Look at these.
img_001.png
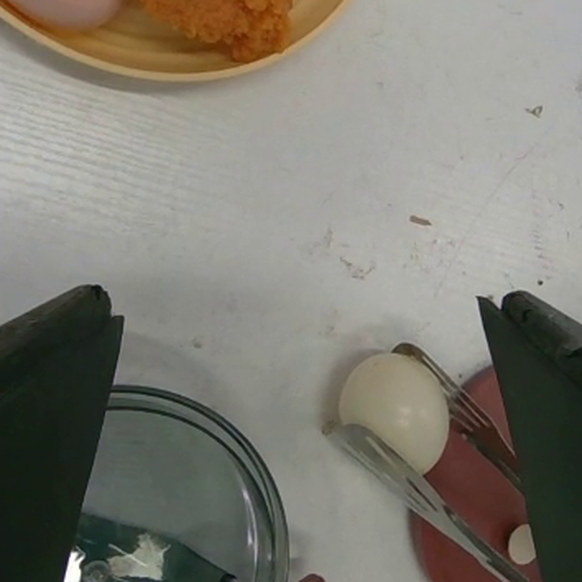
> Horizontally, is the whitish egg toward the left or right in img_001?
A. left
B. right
B
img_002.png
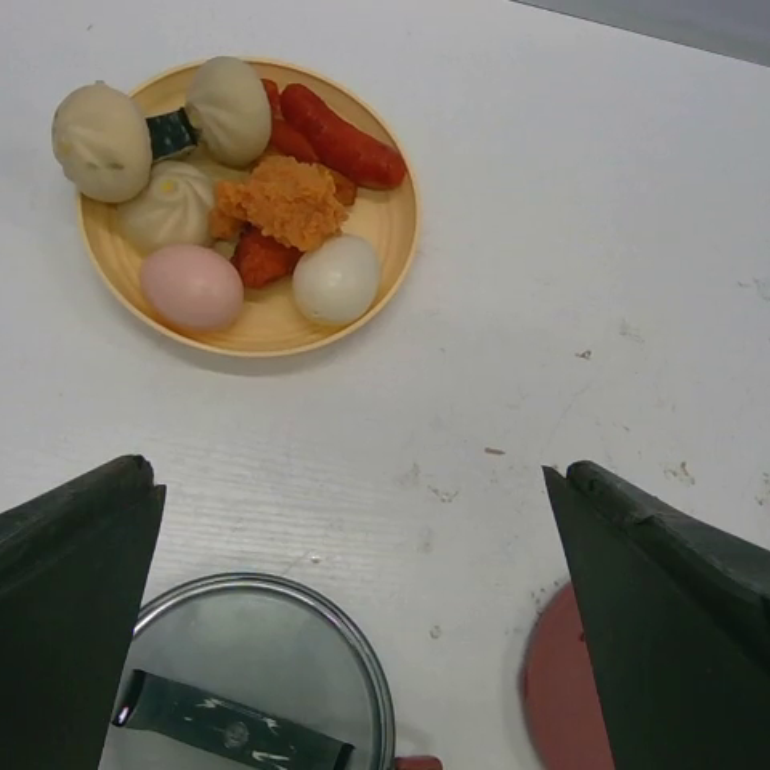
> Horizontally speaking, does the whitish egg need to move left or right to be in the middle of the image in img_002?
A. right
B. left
A
